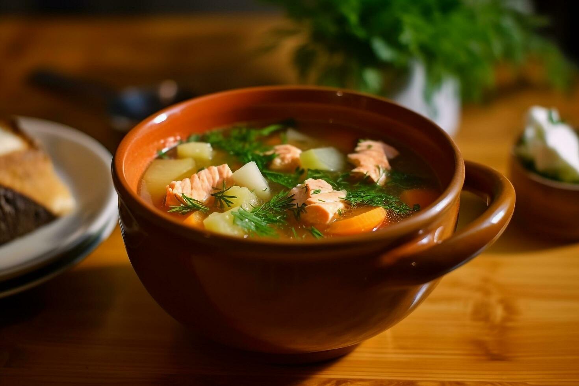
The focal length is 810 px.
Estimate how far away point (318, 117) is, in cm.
44.1
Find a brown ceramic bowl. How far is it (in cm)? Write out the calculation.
Location: (300, 271)
Edges: (127, 242), (506, 225)
Apparent size = √((506 − 127)² + (242 − 225)²) = 379 px
True size ≈ 15.8 cm
Depth = focal length × true size / apparent size = 810 × 15.8 / 379 = 33.8 cm
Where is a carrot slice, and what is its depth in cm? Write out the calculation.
Location: (358, 223)
Edges: (326, 232), (386, 214)
Apparent size = √((386 − 326)² + (232 − 214)²) = 63 px
True size ≈ 2.8 cm
Depth = focal length × true size / apparent size = 810 × 2.8 / 63 = 36.0 cm
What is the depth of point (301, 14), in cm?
59.6
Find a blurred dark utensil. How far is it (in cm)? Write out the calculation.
Location: (114, 99)
Edges: (30, 81), (192, 97)
Apparent size = √((192 − 30)² + (97 − 81)²) = 163 px
True size ≈ 13.0 cm
Depth = focal length × true size / apparent size = 810 × 13.0 / 163 = 64.6 cm
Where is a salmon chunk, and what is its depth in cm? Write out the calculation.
Location: (198, 185)
Edges: (165, 199), (231, 171)
Apparent size = √((231 − 165)² + (199 − 171)²) = 72 px
True size ≈ 3.4 cm
Depth = focal length × true size / apparent size = 810 × 3.4 / 72 = 38.2 cm
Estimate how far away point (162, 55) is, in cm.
78.7
